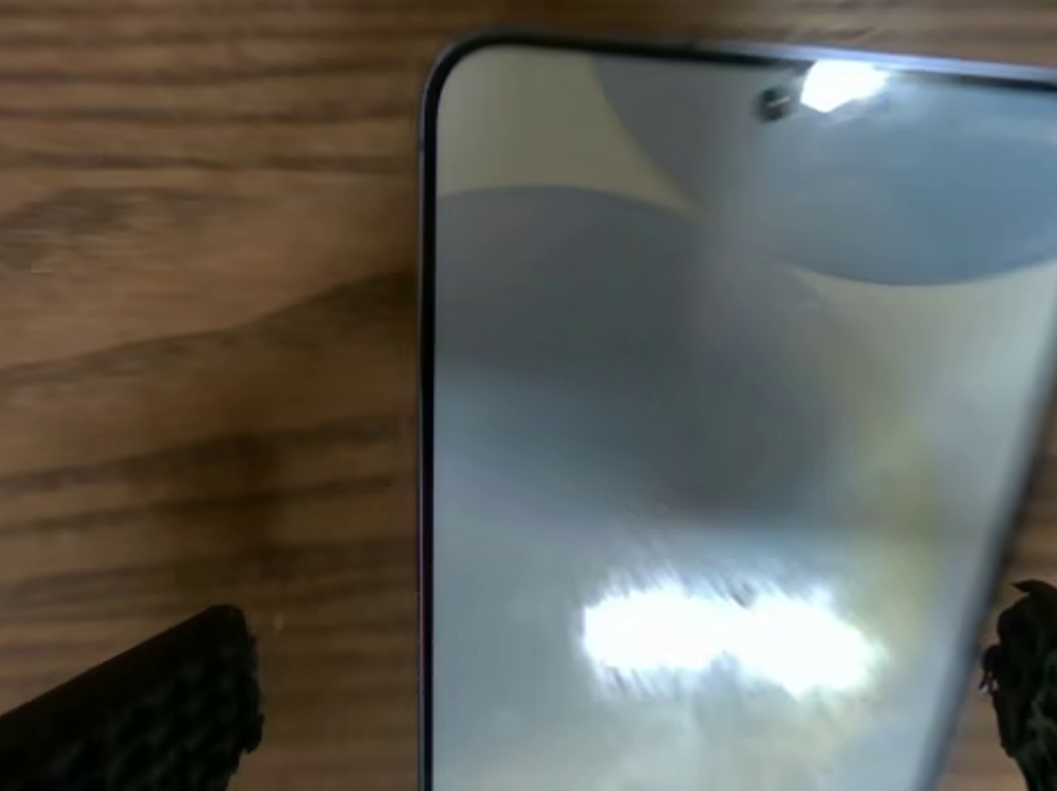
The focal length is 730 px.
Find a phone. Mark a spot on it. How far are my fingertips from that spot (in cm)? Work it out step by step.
Where the fingertips would meet: at (597, 647), depth ≈ 9.5 cm
Phone: at (765, 240), depth ≈ 8.4 cm
Forward = object depth - fingertip depth = 8.4 - 9.5 = -1.1 cm
Right of the fingertips ≈ 1.9 cm
Down from the fingertips ≈ -5.1 cm
Distance = √(forward² + right² + down²) = √((-1.1)² + 1.9² + (-5.1)²) = 5.6 cm
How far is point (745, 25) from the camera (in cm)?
8.1
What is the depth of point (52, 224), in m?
0.093
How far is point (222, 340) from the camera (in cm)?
9.7
